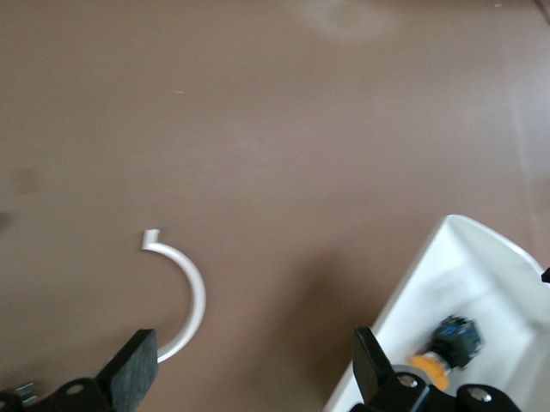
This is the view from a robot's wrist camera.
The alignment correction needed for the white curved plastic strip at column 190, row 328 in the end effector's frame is 10.9cm to the left and 12.4cm down.
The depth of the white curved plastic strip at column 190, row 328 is 45.1cm.
